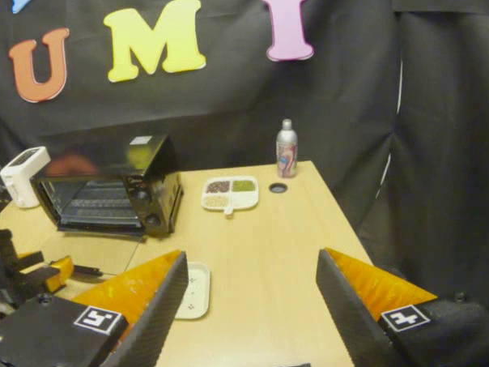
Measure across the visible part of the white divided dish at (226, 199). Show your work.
Real size ≈ 15.8 cm
Opposite edges: (201, 196), (258, 196)
Size in the image = 258 - 201 = 57 px
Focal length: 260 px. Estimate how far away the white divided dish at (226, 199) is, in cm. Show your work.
Distance from the camera = focal length × real size / size in the image = 260 × 15.8 / 57 = 72.1 cm
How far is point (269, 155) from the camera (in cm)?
97.8
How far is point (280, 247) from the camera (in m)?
0.509
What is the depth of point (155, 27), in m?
0.757
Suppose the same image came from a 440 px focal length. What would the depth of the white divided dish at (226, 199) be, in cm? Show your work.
Distance from the camera = focal length × real size / size in the image = 440 × 15.8 / 57 = 122.0 cm
